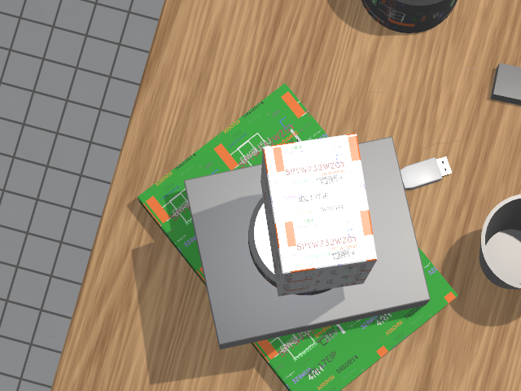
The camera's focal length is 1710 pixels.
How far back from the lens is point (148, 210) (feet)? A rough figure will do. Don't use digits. four feet
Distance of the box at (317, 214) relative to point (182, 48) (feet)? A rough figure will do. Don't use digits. one foot
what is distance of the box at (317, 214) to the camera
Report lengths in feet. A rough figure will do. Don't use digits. four feet
